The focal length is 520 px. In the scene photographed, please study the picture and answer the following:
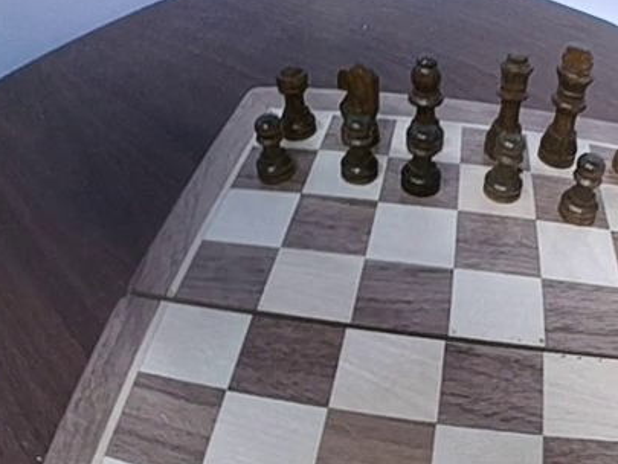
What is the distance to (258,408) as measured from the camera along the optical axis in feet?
0.462

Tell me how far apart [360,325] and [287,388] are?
0.100ft

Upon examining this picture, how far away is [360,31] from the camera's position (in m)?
0.377

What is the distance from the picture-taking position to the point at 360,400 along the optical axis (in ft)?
0.458

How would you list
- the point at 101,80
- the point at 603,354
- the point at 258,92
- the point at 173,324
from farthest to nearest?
the point at 101,80 > the point at 258,92 > the point at 173,324 > the point at 603,354

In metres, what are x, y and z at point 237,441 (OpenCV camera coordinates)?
(-0.021, 0.057, 0.134)

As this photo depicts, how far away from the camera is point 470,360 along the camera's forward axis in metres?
0.144

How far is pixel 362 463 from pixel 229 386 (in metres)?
0.045

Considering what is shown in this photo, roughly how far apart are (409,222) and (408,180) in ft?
0.060

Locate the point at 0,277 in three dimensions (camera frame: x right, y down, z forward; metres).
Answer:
(-0.155, 0.019, 0.229)

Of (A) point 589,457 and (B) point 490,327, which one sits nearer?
(A) point 589,457

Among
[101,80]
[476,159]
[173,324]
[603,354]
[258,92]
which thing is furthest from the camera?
[101,80]

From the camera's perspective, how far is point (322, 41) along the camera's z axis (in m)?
0.367

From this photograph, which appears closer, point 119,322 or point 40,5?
point 119,322

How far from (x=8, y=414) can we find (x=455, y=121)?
233mm

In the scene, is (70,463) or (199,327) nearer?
(70,463)

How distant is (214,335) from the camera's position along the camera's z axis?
16.1cm

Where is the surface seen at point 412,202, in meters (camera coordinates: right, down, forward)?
(0.040, -0.012, 0.196)

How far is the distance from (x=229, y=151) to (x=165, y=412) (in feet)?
0.413

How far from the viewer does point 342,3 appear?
1.395 ft

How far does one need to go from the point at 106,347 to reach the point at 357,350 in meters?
0.083

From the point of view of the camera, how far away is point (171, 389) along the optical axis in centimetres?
14.8

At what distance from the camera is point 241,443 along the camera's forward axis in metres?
0.134
